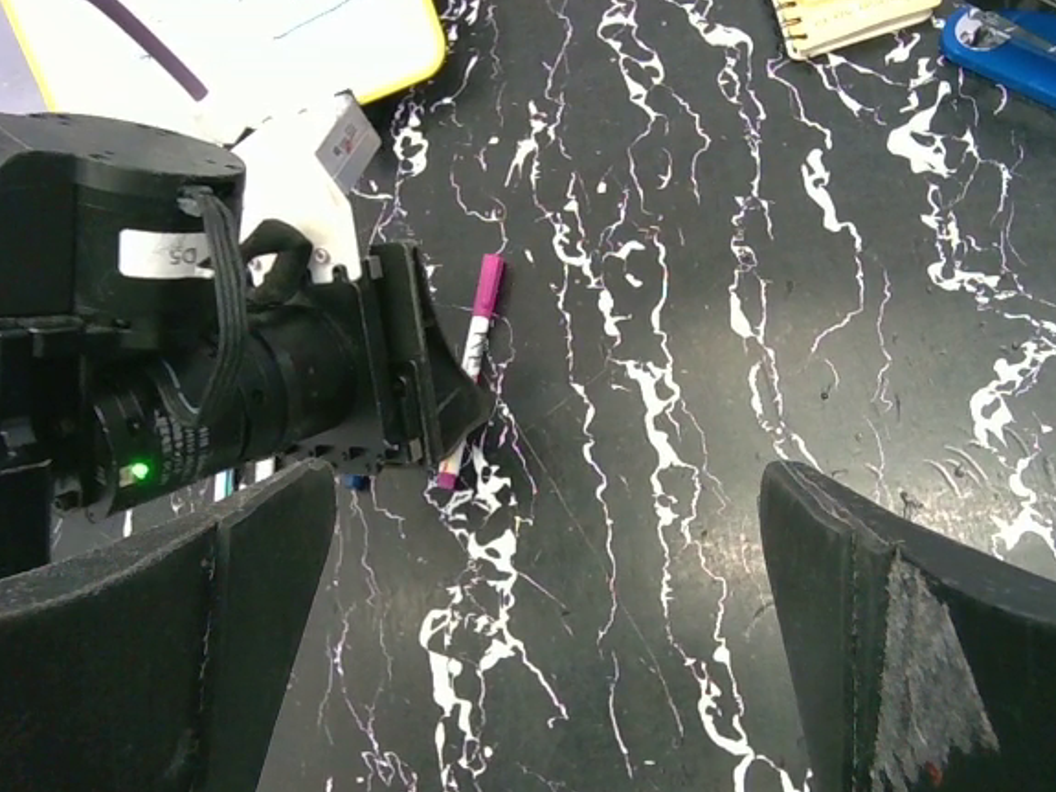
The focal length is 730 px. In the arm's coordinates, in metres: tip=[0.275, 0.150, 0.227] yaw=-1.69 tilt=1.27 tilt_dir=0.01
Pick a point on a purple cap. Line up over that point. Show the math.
Purple cap: pixel (493, 261)
Where the gripper would land: (725, 580)
Gap right in the picture ~ -0.119 m
Gap up in the picture ~ 0.185 m
Picture right, in the arm's axes = (cos(yaw), sin(yaw)) = (cos(-1.69), sin(-1.69)) = (-0.119, -0.993)
Picture up, in the arm's axes = (-sin(yaw), cos(yaw)) = (0.993, -0.119)
Move = gap right * picture right + gap up * picture up = -0.119 * (-0.119, -0.993) + 0.185 * (0.993, -0.119) = (0.198, 0.096) m
Target = tip + move = (0.275, 0.150) + (0.198, 0.096) = (0.473, 0.246) m
Distance to move = sqrt(0.198**2 + 0.096**2) = 0.220 m
Lined up to begin with (within 0.02 m)? 0.220 >= 0.02, so no
